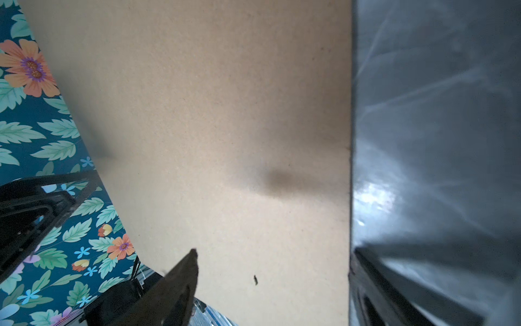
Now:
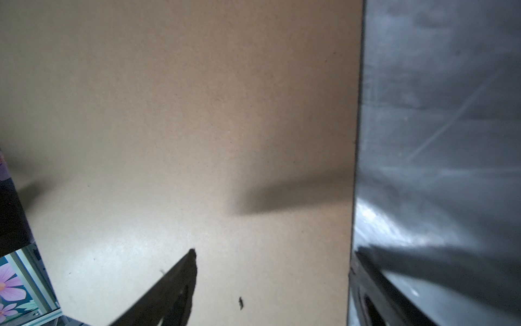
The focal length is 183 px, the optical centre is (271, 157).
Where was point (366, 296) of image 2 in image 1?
on the gripper
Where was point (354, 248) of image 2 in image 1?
moved
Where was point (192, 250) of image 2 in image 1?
on the gripper
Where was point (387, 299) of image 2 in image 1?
on the gripper
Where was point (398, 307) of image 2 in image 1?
on the gripper
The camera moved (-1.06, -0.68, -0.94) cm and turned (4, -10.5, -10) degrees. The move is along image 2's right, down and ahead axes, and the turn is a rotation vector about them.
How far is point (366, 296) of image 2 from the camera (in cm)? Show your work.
In image 1: it moves with the camera, so can't triangulate
Depth ≈ 7.9 cm
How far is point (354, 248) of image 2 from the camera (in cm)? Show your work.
In image 1: it moved, so can't triangulate
Depth ≈ 9.5 cm
